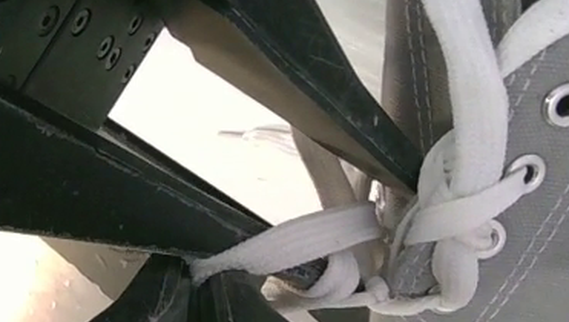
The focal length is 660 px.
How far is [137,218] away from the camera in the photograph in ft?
0.372

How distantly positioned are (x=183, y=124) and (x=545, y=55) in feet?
0.631

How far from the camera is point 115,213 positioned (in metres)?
0.110

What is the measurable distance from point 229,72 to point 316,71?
29 millimetres

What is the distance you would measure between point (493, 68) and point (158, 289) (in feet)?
0.252

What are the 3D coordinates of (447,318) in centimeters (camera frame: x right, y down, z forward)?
(3.8, 3.7, 16.0)

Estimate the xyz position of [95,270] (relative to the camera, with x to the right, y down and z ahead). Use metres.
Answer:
(-0.121, 0.070, 0.412)

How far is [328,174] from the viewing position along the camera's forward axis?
0.163 metres

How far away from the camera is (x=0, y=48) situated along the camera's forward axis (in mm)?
105

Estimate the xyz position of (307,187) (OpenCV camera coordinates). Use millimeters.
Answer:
(8, 11, 270)

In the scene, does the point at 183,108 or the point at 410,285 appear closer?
the point at 410,285

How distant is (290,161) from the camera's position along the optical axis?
26.9cm

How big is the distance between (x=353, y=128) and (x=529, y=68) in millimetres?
36

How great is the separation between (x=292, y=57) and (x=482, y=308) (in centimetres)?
7.9

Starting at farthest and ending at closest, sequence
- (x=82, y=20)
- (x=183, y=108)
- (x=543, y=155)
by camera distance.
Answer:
(x=183, y=108)
(x=543, y=155)
(x=82, y=20)

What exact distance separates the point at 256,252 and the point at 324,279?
23mm

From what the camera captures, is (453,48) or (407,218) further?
(407,218)

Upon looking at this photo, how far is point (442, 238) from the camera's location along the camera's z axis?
148mm

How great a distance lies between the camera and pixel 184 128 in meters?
0.302

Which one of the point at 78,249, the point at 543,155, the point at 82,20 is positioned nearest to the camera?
the point at 82,20

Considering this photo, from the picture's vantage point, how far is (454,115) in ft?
0.460

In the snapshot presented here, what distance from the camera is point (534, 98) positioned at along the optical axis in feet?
0.461

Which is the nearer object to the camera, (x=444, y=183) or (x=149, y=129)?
(x=444, y=183)
